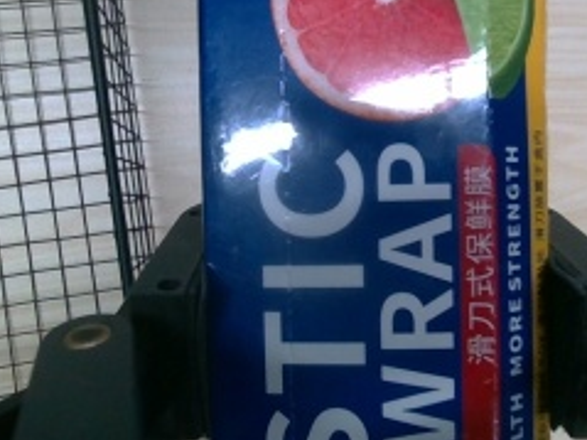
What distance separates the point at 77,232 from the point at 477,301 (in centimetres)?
20.8

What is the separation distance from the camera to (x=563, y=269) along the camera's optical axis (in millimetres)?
74

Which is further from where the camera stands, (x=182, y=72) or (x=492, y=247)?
(x=182, y=72)

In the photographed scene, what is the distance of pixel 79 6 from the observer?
0.776 ft

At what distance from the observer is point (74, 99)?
0.779ft

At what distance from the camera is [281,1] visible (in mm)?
72

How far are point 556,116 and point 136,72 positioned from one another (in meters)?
0.208

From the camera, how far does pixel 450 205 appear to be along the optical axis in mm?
72

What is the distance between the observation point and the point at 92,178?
0.240 meters

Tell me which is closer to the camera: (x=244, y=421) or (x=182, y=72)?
(x=244, y=421)

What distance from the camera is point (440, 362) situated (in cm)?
7.2

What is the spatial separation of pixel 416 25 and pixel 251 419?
5.9 centimetres

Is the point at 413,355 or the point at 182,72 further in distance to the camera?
the point at 182,72

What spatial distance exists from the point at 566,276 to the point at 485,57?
0.106 ft

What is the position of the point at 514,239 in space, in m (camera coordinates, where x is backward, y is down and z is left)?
(-0.072, 0.003, -0.030)

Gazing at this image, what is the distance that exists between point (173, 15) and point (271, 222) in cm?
19.8

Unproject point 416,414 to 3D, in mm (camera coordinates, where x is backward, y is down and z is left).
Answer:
(-73, 26, -17)

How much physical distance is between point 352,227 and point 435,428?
30 mm

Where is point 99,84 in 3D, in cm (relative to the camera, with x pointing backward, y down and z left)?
(-16.2, -4.1, 5.9)

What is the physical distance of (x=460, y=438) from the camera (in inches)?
2.85

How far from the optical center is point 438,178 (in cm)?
7.2
